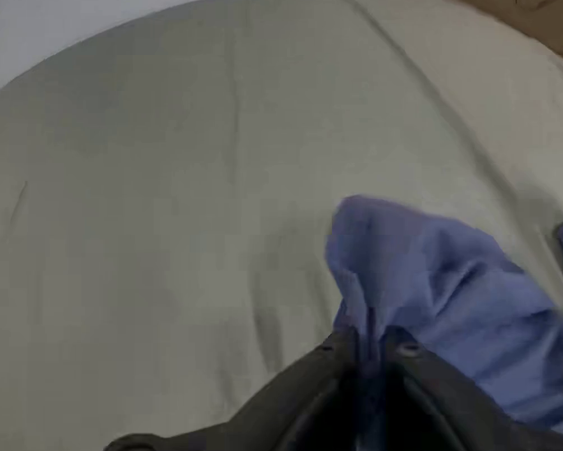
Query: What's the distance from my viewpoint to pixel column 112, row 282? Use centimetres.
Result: 21.8
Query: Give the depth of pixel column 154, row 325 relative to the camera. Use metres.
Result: 0.196
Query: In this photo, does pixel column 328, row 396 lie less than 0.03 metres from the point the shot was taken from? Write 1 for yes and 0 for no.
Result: 0
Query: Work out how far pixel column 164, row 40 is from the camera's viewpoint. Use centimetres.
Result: 47.9
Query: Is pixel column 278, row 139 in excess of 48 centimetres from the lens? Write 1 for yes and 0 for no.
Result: 0
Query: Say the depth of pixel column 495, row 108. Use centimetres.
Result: 27.7
